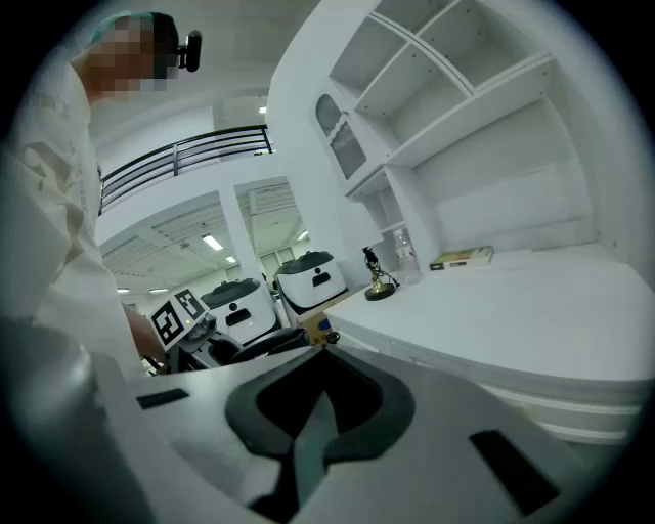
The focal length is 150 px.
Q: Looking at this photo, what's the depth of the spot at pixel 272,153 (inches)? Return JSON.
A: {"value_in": 82.5}
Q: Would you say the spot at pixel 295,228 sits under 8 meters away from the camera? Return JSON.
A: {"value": true}
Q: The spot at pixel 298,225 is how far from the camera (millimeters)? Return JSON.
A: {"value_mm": 3835}
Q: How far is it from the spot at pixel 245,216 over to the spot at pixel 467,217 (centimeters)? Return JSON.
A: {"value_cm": 341.1}
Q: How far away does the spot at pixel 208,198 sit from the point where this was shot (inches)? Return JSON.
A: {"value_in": 66.4}
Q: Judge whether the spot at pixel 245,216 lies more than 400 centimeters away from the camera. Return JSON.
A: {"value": false}
